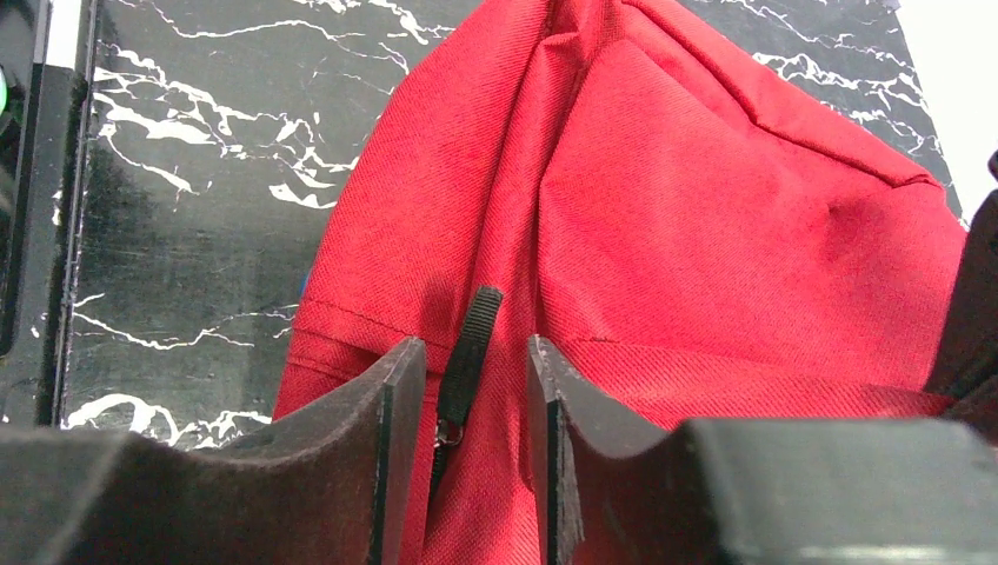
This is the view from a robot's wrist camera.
**what is distance of the black strap @ [463, 373] to the camera
Round it. Reply in plain English.**
Along the camera's viewing axis, the black strap @ [463, 373] is 0.16 meters out.

